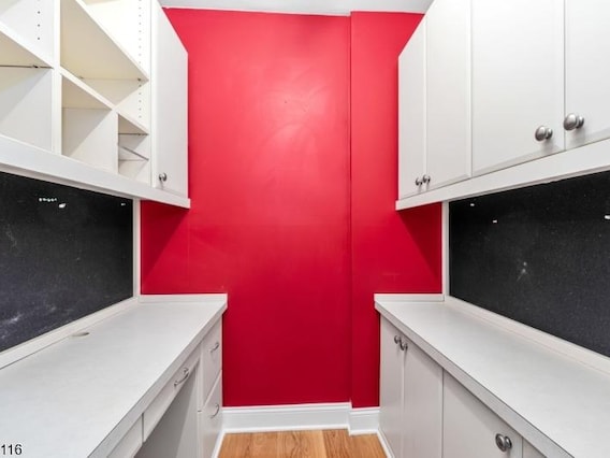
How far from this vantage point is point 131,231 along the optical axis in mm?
1902

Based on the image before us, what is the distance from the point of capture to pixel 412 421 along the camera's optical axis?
1.40 m

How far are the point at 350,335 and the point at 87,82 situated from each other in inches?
75.9

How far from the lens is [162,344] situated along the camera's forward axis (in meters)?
1.21

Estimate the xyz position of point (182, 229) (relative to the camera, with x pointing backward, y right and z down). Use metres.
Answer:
(-1.95, -0.76, 0.00)

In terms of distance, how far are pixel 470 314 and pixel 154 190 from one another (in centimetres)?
169

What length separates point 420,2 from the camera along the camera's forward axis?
1.88m

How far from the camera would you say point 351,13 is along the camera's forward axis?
196cm

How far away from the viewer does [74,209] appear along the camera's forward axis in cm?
139

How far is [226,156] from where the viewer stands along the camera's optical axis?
6.47ft

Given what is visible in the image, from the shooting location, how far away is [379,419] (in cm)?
191

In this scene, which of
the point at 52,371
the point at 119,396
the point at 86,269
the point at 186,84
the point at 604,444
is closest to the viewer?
the point at 604,444

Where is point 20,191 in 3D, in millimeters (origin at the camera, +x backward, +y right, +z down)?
(-1132, -1005, -131)

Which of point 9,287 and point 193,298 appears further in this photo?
point 193,298

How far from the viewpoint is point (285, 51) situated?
1.99 m

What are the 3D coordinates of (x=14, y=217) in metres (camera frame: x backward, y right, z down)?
(-1.10, -1.00, -0.04)

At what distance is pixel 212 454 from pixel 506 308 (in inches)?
64.3

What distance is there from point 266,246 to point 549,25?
62.8 inches

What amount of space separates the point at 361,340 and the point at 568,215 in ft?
4.13

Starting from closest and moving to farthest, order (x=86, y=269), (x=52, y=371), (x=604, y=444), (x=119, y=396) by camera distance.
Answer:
(x=604, y=444) → (x=119, y=396) → (x=52, y=371) → (x=86, y=269)

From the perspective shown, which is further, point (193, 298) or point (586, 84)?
point (193, 298)

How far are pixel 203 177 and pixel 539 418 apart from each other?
6.11 feet
